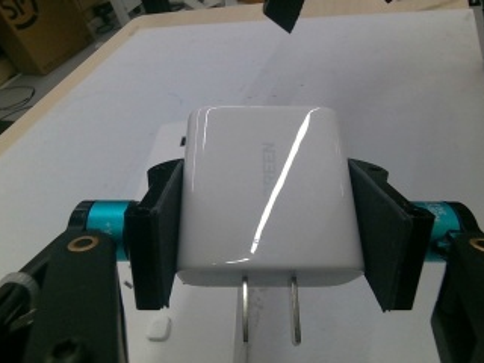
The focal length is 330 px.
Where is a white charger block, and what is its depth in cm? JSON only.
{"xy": [268, 232], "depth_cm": 9.2}
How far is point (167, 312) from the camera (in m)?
0.183
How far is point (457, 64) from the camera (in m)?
0.339
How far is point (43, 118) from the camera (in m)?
0.452
